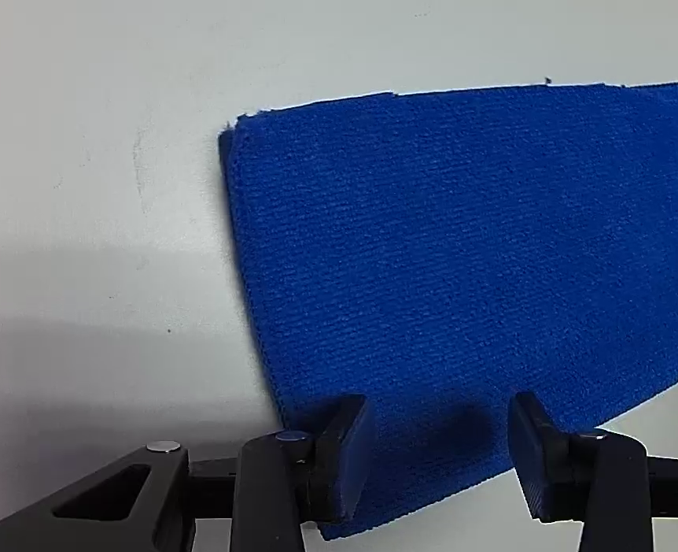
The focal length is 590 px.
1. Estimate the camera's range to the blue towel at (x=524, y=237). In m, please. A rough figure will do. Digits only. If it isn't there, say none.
0.18
